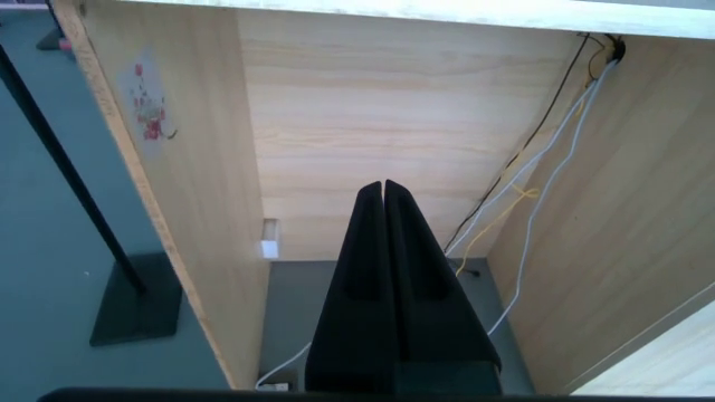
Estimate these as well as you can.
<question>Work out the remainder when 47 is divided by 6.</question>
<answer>The remainder is 5.</answer>
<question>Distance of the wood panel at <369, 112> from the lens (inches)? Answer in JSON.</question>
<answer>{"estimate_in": 32.4}</answer>
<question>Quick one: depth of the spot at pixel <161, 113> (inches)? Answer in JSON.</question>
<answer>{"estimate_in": 14.1}</answer>
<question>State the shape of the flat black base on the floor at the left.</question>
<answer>Roughly square</answer>
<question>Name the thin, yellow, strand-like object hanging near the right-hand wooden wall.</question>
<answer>It is a yellow cable.</answer>
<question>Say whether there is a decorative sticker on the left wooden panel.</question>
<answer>Yes, there is.</answer>
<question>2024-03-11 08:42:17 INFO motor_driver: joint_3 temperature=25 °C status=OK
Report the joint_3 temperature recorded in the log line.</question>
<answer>The recorded joint_3 temperature is 25 °C.</answer>
